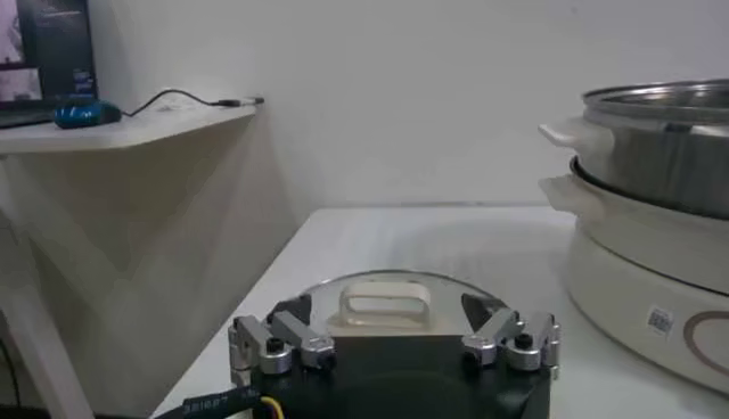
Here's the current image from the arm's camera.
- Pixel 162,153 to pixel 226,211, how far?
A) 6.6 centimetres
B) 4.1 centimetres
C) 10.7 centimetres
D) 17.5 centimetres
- D
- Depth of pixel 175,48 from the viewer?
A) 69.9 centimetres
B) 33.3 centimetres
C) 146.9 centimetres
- A
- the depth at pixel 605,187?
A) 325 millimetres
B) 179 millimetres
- A
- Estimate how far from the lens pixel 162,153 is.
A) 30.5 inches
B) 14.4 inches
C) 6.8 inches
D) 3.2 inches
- A
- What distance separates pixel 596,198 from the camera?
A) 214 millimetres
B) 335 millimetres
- B
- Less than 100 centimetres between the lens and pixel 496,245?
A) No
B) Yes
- B
